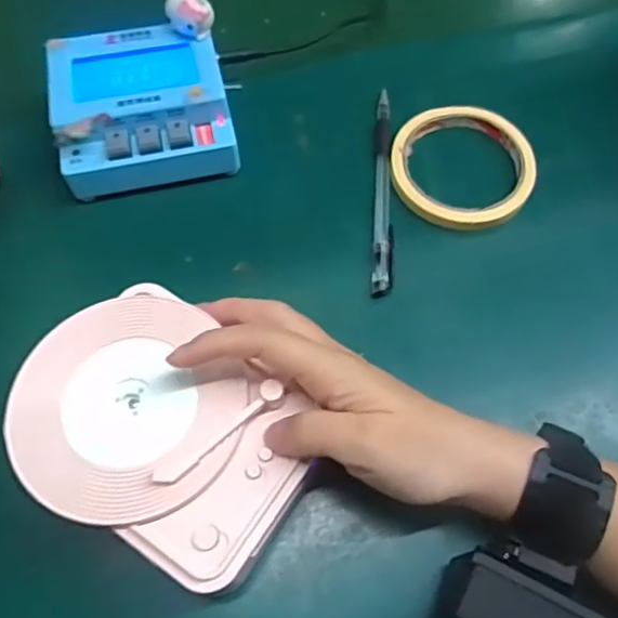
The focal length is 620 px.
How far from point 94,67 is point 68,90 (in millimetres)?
23

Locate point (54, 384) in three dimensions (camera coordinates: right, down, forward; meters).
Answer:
(-0.113, 0.033, 0.289)

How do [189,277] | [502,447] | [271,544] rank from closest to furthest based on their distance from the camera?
[502,447]
[271,544]
[189,277]

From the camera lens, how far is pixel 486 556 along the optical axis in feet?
0.865

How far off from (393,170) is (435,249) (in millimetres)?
59

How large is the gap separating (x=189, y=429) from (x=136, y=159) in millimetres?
172

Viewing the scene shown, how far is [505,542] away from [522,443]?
45 mm

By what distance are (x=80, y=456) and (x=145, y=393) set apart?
0.036 metres

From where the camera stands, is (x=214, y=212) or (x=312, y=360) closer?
(x=312, y=360)

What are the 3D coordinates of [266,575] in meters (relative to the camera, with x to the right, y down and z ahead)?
(-0.019, 0.128, 0.308)

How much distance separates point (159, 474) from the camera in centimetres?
26.8

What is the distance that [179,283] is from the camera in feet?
1.200

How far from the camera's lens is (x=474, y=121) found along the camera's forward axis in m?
0.408

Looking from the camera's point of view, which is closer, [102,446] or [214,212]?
[102,446]

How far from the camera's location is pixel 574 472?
0.842ft

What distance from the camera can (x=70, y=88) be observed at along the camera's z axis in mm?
374

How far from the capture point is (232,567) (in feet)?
0.861

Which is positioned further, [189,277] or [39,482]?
[189,277]

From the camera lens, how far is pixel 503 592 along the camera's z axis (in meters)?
0.261

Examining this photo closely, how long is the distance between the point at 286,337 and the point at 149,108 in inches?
7.16

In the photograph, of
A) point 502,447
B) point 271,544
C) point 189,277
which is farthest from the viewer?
point 189,277

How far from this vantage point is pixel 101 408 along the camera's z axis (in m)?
0.288

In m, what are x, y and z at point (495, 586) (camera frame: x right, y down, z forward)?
(0.079, 0.116, 0.262)
